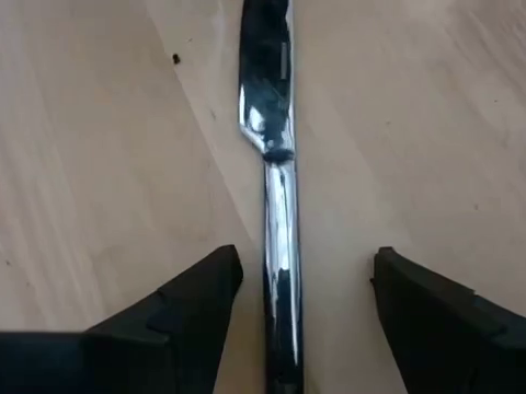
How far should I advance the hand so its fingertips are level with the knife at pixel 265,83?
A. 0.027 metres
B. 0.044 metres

A. 0.027 metres

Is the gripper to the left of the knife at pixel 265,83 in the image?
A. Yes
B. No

B. No

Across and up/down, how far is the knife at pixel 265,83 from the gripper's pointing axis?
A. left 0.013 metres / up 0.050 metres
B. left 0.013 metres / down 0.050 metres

A. left 0.013 metres / up 0.050 metres

